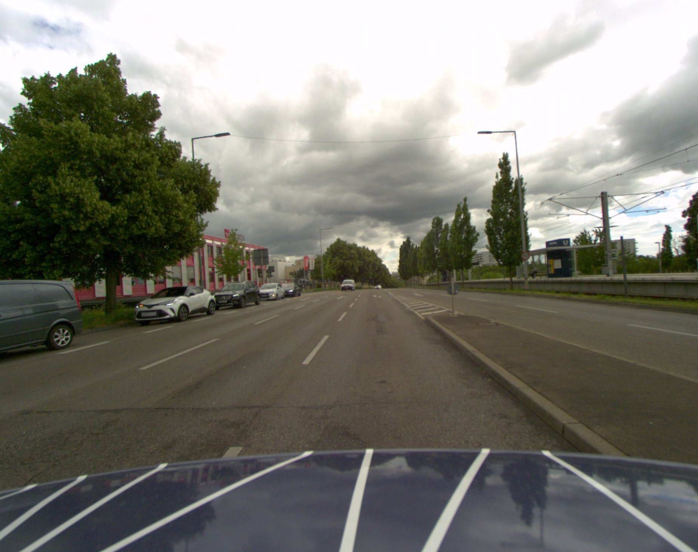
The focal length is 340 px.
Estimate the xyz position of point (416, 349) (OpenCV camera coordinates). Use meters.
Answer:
(1.54, 1.64, 7.57)

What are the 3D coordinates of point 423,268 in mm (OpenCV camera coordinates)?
(13054, -1286, 57798)

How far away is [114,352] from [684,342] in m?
13.3

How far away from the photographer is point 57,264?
14.1 meters

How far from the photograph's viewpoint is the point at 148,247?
16.9 meters

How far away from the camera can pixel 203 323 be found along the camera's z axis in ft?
46.5

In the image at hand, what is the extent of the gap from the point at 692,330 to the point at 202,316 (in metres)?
18.8

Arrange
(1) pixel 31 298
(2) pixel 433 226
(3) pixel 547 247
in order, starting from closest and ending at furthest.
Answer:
(1) pixel 31 298 < (3) pixel 547 247 < (2) pixel 433 226

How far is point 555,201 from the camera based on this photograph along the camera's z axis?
24.7 meters

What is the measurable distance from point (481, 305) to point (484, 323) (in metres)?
7.22

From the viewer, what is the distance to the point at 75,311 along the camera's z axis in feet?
32.3

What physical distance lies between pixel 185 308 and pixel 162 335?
3.65 metres

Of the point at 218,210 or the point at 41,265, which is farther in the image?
the point at 218,210

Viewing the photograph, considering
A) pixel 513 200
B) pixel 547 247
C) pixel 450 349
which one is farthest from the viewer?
pixel 547 247

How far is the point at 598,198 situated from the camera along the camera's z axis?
80.7 ft

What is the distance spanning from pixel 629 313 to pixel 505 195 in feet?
51.0

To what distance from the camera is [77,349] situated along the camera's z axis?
9970 millimetres

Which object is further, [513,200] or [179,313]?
[513,200]

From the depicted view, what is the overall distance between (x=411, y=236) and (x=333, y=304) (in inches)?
2229

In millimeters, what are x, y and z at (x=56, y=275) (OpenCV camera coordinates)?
(-10945, -5, 13783)

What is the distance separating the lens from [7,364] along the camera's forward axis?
8.51 metres

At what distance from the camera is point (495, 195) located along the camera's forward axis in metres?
26.1
